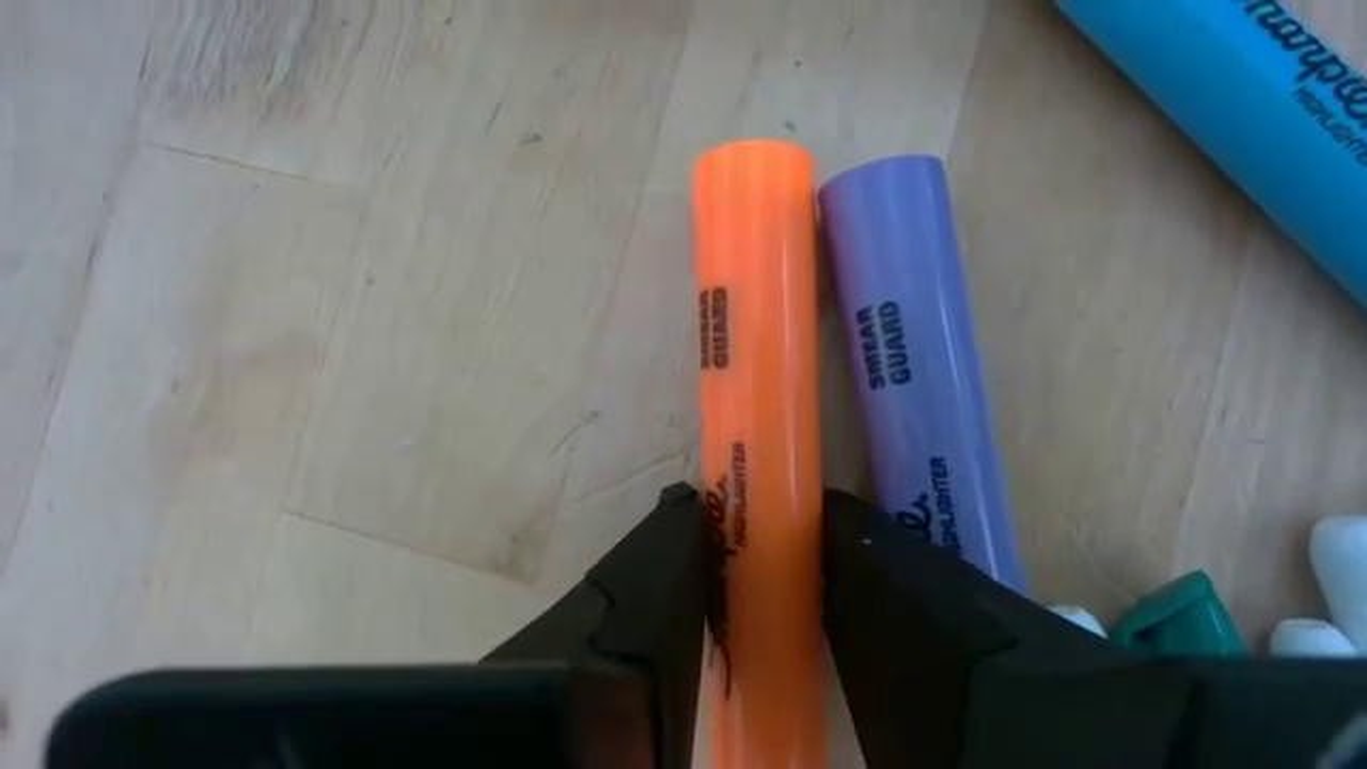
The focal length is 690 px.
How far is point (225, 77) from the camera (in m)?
0.12
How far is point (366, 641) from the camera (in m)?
0.11
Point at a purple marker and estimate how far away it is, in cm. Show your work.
Pixel: (885, 201)
Edges: (861, 392), (978, 370)
Size in the image = sqrt((978 - 861)^2 + (392 - 370)^2) = 119 px
True size ≈ 1.6 cm
Distance = focal length * true size / size in the image = 690 * 1.6 / 119 = 9.3 cm
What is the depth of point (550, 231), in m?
0.11
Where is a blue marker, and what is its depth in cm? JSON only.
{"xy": [1227, 60], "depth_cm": 9.0}
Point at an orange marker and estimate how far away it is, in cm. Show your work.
Pixel: (752, 174)
Edges: (704, 456), (819, 453)
Size in the image = sqrt((819 - 704)^2 + (456 - 453)^2) = 115 px
True size ≈ 1.6 cm
Distance = focal length * true size / size in the image = 690 * 1.6 / 115 = 9.6 cm
